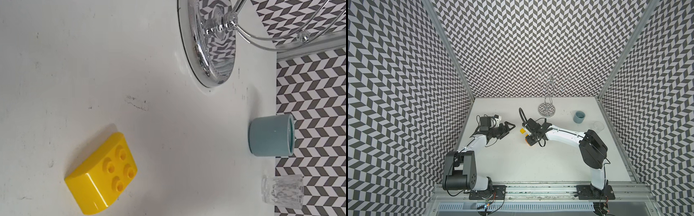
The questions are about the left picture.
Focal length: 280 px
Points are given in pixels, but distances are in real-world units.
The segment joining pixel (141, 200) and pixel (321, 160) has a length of 64.6 cm.
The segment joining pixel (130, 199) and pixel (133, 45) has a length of 14.2 cm.
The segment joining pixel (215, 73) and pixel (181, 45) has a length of 6.3 cm.
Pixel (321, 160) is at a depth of 76.2 cm.
